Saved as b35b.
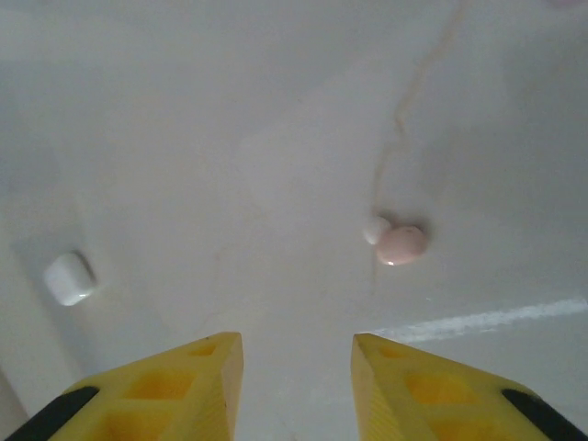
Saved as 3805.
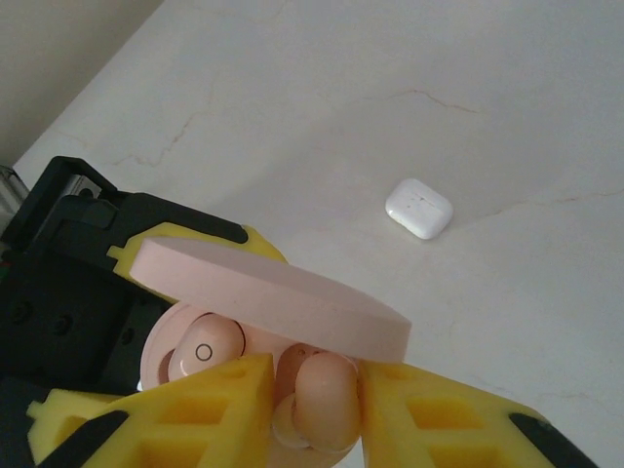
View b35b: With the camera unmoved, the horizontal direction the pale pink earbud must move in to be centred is left.
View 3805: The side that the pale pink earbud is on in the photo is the left.
